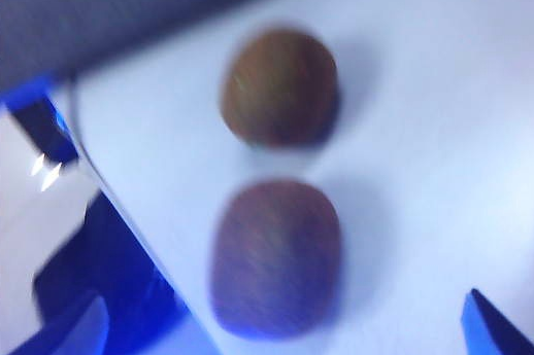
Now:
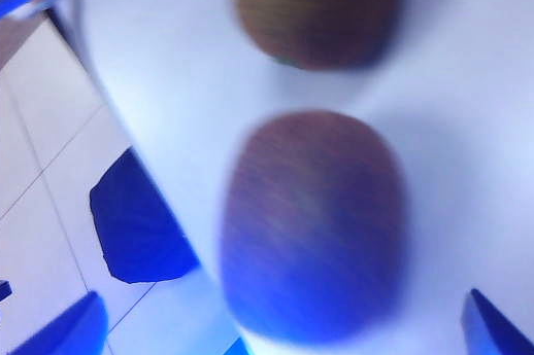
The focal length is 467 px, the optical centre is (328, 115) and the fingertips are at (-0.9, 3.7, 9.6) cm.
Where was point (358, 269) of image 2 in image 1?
[313, 285]
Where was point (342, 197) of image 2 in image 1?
[301, 237]
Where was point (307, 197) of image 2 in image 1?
[278, 237]
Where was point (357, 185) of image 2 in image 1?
[311, 230]
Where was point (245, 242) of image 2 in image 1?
[233, 269]
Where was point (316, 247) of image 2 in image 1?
[284, 271]
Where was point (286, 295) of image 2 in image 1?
[263, 306]
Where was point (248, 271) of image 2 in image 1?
[235, 290]
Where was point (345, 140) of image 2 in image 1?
[303, 199]
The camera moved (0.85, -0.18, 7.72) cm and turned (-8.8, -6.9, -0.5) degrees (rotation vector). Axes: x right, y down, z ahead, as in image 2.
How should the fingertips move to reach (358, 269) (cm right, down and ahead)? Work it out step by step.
In image 1: (313, 285)
Lens distortion: small
With the camera's turn undone = (313, 285) rotated by (8.8, 6.9, 0.5) degrees = (368, 208)
Shift in y = 208 - 269 = -61 px
Pixels from centre = 208 - 115 = 93 px
Depth = (focal length * move down - pixels from centre * move ahead) / shift = (467 * (-0.18) - 93 * 7.72) / (-61) = (-84.06 - 717.96) / (-61) = -802.02 / (-61) = 13.1 cm
Right of the camera = (x - centre x) * depth / focal length = (358 - 328) * 13.1 / 467 = 0.8 cm
Down from the camera = (y - centre y) * depth / focal length = (269 - 115) * 13.1 / 467 = 4.3 cm
Offset = (right, down, depth) - fingertips = (0.8, 4.3, 13.1) - (-0.9, 3.7, 9.6) = (1.7, 0.6, 3.5) cm
Would the fingertips close on that exact spot? no
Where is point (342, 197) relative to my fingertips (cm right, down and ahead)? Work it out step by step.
In image 1: (301, 237)
Lens distortion: small
With the camera's turn undone = (301, 237) rotated by (8.8, 6.9, 0.5) degrees = (357, 163)
Shift in y = 163 - 197 = -34 px
Pixels from centre = 163 - 115 = 48 px
Depth = (focal length * move down - pixels from centre * move ahead) / shift = (467 * (-0.18) - 48 * 7.72) / (-34) = (-84.06 - 370.56) / (-34) = -454.62 / (-34) = 13.4 cm
Right of the camera = (x - centre x) * depth / focal length = (342 - 328) * 13.4 / 467 = 0.4 cm
Down from the camera = (y - centre y) * depth / focal length = (197 - 115) * 13.4 / 467 = 2.4 cm
Offset = (right, down, depth) - fingertips = (0.4, 2.4, 13.4) - (-0.9, 3.7, 9.6) = (1.3, -1.3, 3.8) cm
Would the fingertips close on that exact spot? no
